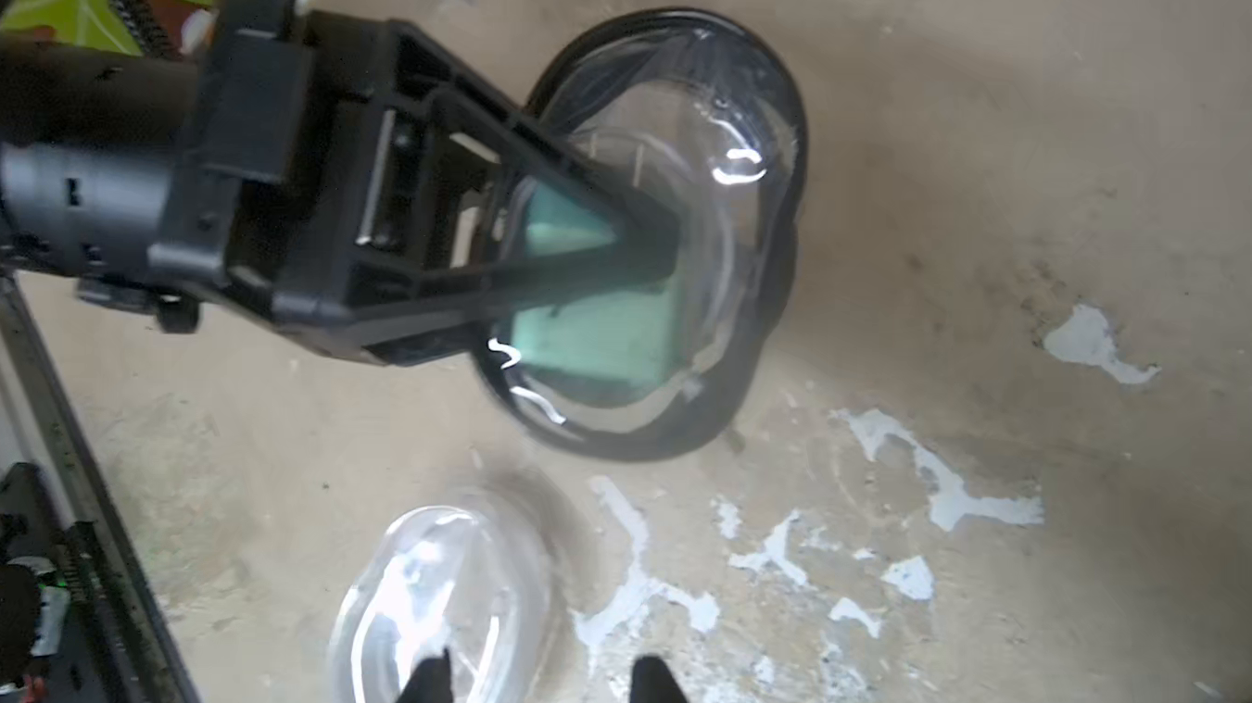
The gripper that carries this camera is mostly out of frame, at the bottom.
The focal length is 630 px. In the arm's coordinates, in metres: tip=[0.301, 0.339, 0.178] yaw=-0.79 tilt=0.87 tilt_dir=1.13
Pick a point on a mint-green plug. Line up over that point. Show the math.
Mint-green plug: at (601, 334)
Where the gripper would land: (701, 625)
Error right in the image ≈ 0.000 m
Error up in the image ≈ 0.069 m
Image right, in the arm's axes = (cos(yaw), sin(yaw)) = (cos(-0.79), sin(-0.79)) = (0.704, -0.710)
Image up, in the arm's axes = (-sin(yaw), cos(yaw)) = (0.710, 0.704)
Move = error right × image right + error up × image up = 0.000 × (0.704, -0.710) + 0.069 × (0.710, 0.704) = (0.049, 0.049) m
New position = tip + move = (0.301, 0.339) + (0.049, 0.049) = (0.350, 0.388) m
Length of the move = √(0.049² + 0.049²) = 0.069 m
Lined up before the move (within 0.02 m)? 0.069 ≥ 0.02, so no
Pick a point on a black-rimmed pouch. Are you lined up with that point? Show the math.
Black-rimmed pouch: at (719, 225)
Where the gripper would land: (701, 625)
Error right in the image ≈ 0.030 m
Error up in the image ≈ 0.093 m
Image right, in the arm's axes = (cos(yaw), sin(yaw)) = (cos(-0.79), sin(-0.79)) = (0.704, -0.710)
Image up, in the arm's axes = (-sin(yaw), cos(yaw)) = (0.710, 0.704)
Move = error right × image right + error up × image up = 0.030 × (0.704, -0.710) + 0.093 × (0.710, 0.704) = (0.087, 0.044) m
New position = tip + move = (0.301, 0.339) + (0.087, 0.044) = (0.388, 0.383) m
Length of the move = √(0.087² + 0.044²) = 0.097 m
Lined up (within 0.02 m)? 0.097 ≥ 0.02, so no
